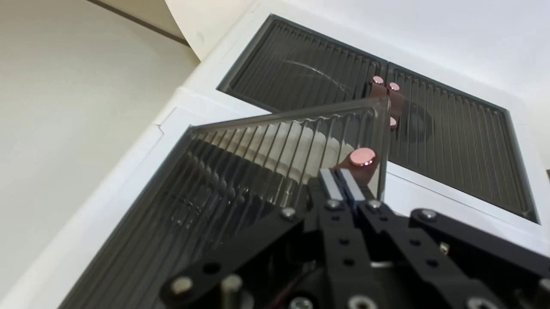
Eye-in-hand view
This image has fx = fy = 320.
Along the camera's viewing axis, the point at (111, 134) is 0.642 m out.
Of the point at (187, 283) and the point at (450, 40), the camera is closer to the point at (187, 283).
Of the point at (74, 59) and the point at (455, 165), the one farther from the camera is the point at (74, 59).
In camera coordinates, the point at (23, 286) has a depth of 0.223 m.
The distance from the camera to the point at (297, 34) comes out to 0.492 m.
